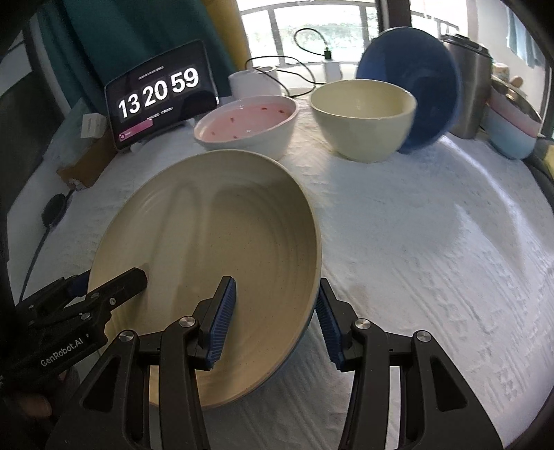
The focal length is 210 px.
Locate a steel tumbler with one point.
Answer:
[467, 90]

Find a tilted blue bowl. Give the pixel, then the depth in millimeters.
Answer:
(429, 83), 185 millimeters

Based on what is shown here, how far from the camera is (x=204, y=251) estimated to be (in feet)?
0.495

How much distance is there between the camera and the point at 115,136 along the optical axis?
1.100ft

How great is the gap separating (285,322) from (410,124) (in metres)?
0.206

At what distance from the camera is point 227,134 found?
0.256 meters

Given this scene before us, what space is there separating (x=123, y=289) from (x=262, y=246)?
0.105m

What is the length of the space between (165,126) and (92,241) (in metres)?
0.258

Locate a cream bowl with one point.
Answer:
(363, 117)

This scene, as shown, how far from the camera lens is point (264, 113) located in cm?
25.0

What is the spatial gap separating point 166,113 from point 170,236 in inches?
12.51

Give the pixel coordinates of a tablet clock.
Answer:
[158,94]

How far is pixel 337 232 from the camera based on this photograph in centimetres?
16.7

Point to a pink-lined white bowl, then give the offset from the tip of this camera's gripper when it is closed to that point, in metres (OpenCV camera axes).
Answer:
[247, 126], offset (-0.037, -0.170, 0.132)

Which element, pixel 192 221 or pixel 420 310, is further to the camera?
pixel 192 221

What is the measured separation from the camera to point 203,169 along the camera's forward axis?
0.174 metres

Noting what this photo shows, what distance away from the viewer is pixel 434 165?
19.0 cm

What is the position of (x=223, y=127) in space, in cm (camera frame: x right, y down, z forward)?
(-6.6, -12.9, 25.1)

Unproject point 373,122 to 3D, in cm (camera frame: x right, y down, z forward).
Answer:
(8.3, -8.7, 15.0)

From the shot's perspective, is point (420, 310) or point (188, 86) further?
point (188, 86)

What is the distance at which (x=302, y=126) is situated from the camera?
0.280 meters

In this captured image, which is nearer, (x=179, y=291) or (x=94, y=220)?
(x=179, y=291)
